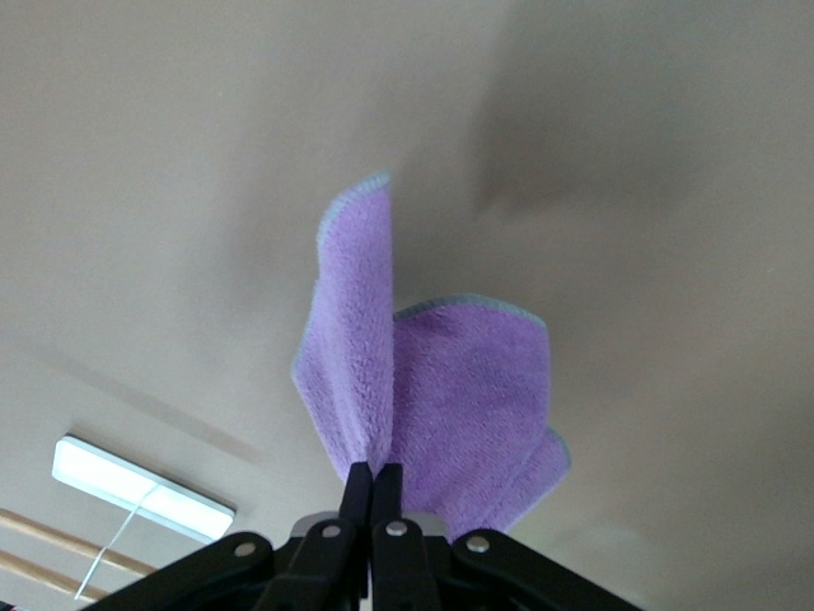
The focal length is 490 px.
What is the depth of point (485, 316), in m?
0.214
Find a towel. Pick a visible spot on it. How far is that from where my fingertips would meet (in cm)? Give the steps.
Where the fingertips would meet: pixel (377, 486), depth ≈ 16.4 cm
Towel: pixel (434, 388), depth ≈ 18.8 cm
Ahead = object depth - fingertip depth = 18.8 - 16.4 = 2.4 cm
Right of the fingertips ≈ 2.0 cm
Down from the fingertips ≈ -2.9 cm
Straight-line distance = √(ahead² + right² + down²) = √(2.4² + 2.0² + (-2.9)²) = 4.3 cm
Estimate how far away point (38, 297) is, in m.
0.465
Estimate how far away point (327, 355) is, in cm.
17.4
